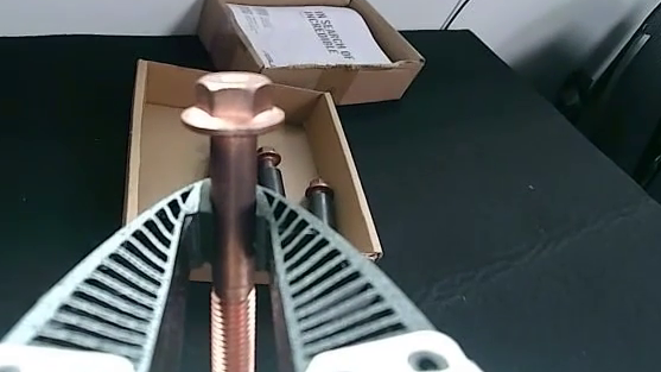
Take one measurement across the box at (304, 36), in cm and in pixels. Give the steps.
Physical size ≈ 21.6 cm
Edge pixels: (203, 7), (419, 70)
Apparent size = √((419 − 203)² + (70 − 7)²) = 225 px
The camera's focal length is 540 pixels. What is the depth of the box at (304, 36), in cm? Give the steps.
Distance from the camera = focal length × physical size / apparent size = 540 × 21.6 / 225 = 51.8 cm
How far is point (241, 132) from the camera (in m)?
0.112
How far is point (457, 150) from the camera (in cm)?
54.3
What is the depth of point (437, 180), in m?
0.493
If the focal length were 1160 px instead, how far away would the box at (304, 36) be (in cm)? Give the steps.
Distance from the camera = focal length × physical size / apparent size = 1160 × 21.6 / 225 = 111.4 cm
